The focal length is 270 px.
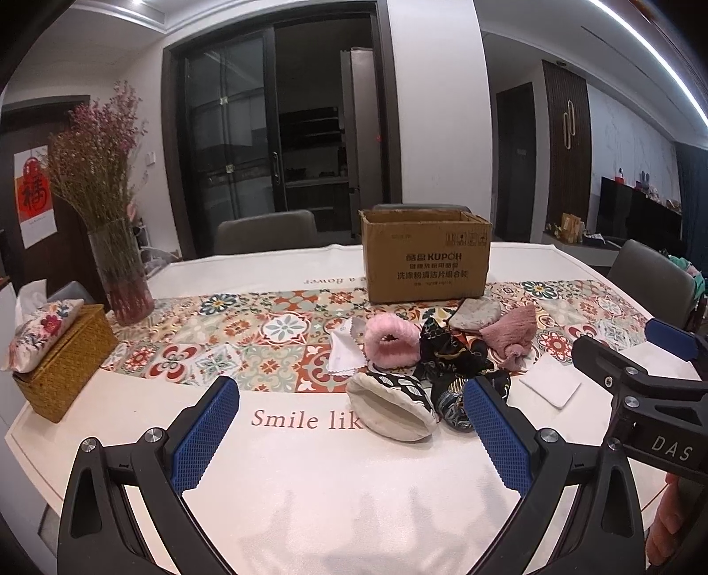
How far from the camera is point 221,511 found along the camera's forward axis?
0.180 meters

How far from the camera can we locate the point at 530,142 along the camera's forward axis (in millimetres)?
2243

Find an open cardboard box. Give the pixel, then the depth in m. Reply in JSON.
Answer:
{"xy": [427, 257], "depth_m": 0.456}

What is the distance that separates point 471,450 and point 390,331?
17.1cm

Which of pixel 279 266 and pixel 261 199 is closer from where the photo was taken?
pixel 279 266

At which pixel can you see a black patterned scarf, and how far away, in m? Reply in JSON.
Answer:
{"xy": [452, 350], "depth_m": 0.293}

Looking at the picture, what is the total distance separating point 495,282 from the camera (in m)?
0.559

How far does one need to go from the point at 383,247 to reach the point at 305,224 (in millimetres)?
488

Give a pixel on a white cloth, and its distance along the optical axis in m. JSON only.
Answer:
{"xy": [348, 352], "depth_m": 0.379}

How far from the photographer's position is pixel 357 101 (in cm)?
142.4

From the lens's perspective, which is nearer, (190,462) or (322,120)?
(190,462)

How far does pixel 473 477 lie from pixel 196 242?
2.143 m

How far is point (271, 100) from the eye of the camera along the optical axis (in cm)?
130.2

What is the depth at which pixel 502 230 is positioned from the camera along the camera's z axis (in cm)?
337.8

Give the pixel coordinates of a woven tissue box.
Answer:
(60, 363)

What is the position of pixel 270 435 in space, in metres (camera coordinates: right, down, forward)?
(-0.090, 0.150, 0.268)

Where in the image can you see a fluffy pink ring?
(392, 343)

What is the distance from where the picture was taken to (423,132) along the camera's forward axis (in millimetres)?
1316

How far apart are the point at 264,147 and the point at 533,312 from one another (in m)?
1.723

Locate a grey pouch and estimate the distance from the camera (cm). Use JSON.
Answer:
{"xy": [476, 314], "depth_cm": 42.3}

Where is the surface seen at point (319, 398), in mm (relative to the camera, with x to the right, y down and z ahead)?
(-38, 119, 316)

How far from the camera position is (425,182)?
4.806 ft

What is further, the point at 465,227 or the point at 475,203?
the point at 475,203
